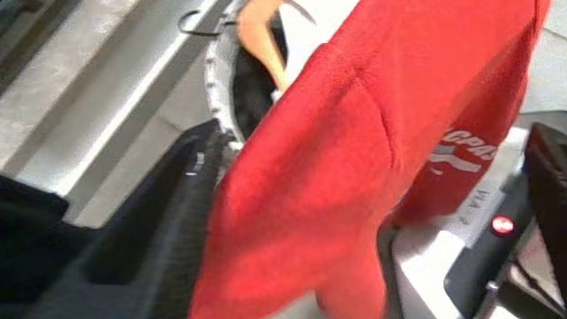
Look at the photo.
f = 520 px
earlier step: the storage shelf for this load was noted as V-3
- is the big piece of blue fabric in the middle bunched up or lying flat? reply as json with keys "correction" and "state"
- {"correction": "the fabric is red, not blue", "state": "bunched up"}
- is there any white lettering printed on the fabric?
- yes, there is
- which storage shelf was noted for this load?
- the storage shelf noted for this load was V-3.
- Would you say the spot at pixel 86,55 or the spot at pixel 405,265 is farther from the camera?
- The spot at pixel 86,55 sits farther back.
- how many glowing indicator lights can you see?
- just one
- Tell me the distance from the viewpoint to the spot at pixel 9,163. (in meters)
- I'd estimate 0.913 meters.
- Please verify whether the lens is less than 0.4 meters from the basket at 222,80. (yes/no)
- No
